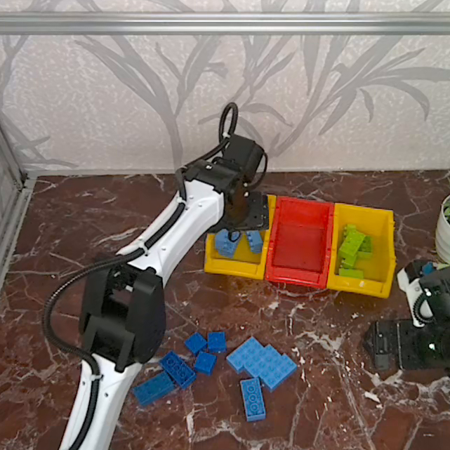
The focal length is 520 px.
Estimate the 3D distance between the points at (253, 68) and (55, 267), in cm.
57.8
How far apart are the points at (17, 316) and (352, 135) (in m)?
0.814
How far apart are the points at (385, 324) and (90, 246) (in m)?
0.657
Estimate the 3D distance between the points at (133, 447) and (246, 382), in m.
0.211
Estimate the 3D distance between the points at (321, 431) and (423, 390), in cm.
19.6
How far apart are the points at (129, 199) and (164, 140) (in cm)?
16.0
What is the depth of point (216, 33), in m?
1.000
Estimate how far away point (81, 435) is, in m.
0.638
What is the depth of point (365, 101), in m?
1.129
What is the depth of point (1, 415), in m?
0.876
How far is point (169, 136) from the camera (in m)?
1.194
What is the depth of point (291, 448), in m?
0.839
